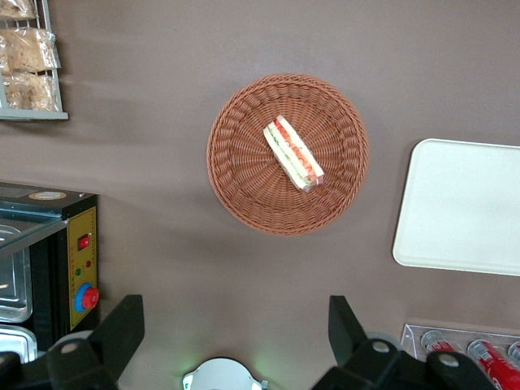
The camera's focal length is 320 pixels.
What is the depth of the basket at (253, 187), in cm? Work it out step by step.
Actual size ≈ 29.2 cm
Opposite edges: (288, 74), (288, 235)
Size in pixels = 235 - 74 = 161 px
Depth = focal length × actual size / size in pixels = 320 × 29.2 / 161 = 58.0 cm
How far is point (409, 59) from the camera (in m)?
0.579
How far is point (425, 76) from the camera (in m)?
0.585
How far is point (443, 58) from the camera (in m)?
0.577
